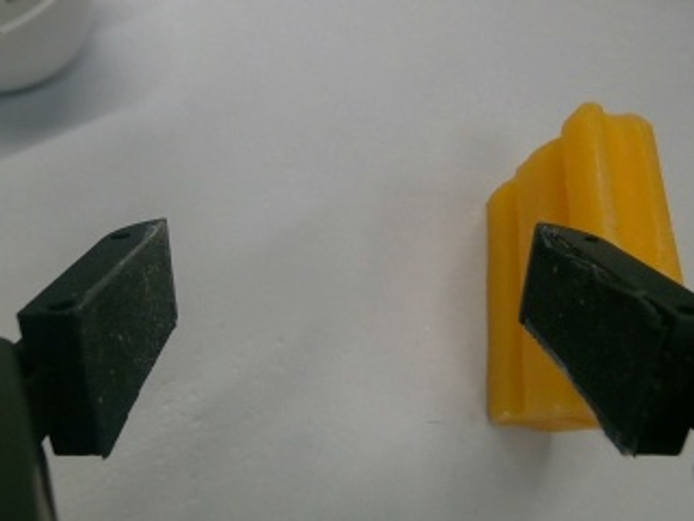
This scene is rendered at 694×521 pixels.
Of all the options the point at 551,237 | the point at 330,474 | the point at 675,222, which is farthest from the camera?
the point at 675,222

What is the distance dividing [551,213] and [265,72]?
151 millimetres

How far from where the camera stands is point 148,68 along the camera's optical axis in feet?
0.723

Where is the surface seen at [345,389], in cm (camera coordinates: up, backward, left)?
(-4.9, -18.0, 0.1)

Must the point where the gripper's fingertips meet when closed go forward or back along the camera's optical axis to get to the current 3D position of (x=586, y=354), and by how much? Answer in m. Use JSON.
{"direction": "back", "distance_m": 0.020}

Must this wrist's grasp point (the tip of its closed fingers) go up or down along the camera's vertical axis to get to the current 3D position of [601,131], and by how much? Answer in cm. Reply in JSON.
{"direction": "up", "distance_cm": 4.1}

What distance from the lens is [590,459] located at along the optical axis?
0.192 meters

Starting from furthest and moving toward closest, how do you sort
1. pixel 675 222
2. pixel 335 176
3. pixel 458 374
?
pixel 675 222 > pixel 335 176 > pixel 458 374

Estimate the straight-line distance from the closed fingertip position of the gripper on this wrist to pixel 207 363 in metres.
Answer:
0.091

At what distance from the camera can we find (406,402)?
184 millimetres

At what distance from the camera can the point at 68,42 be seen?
180 mm

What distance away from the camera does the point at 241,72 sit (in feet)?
0.762

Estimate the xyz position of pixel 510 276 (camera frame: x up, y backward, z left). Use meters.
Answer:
(-0.007, -0.197, -0.067)

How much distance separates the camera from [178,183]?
19.9cm

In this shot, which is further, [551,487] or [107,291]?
[551,487]

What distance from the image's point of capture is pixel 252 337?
7.05 inches

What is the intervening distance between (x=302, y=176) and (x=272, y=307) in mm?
64

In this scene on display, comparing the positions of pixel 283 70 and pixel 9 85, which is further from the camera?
pixel 283 70

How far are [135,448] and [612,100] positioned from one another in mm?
308

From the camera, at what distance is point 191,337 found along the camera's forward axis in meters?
0.174

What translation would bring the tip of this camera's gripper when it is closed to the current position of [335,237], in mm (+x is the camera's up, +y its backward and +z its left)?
(5, -98, 4)

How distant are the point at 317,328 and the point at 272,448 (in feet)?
0.155

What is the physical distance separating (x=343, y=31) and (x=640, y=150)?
0.536 feet

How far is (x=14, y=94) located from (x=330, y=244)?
0.155 meters

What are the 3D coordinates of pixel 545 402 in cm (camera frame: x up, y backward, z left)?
(-4.7, -15.9, -6.5)

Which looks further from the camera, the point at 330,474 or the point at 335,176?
the point at 335,176

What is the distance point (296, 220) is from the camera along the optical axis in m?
0.205
